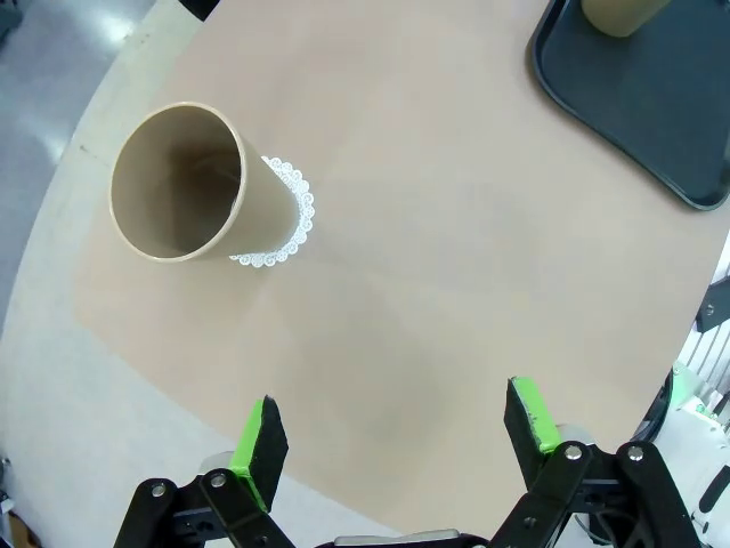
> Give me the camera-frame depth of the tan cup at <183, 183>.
approximately 261 mm
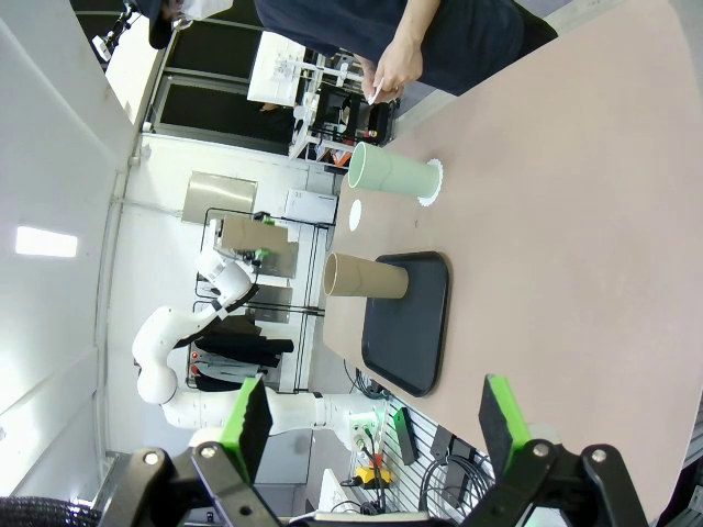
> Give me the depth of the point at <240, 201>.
approximately 4452 mm
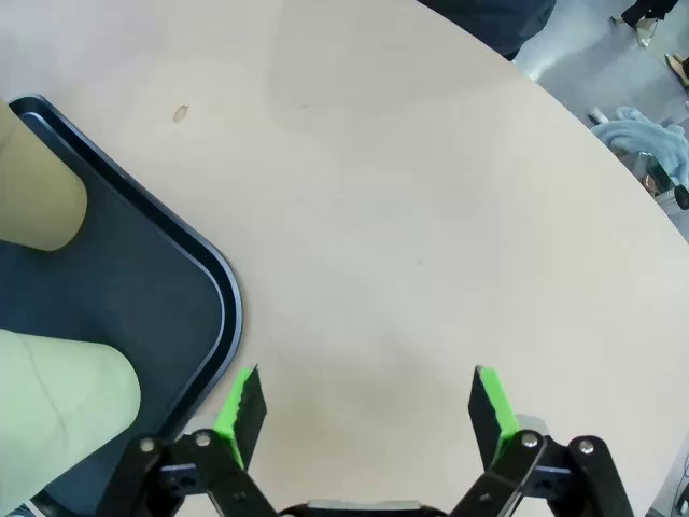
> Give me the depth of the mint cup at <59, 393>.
approximately 130 mm
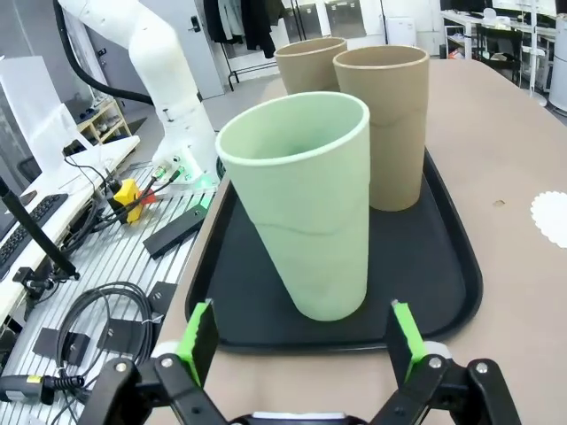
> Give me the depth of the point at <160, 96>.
approximately 623 mm
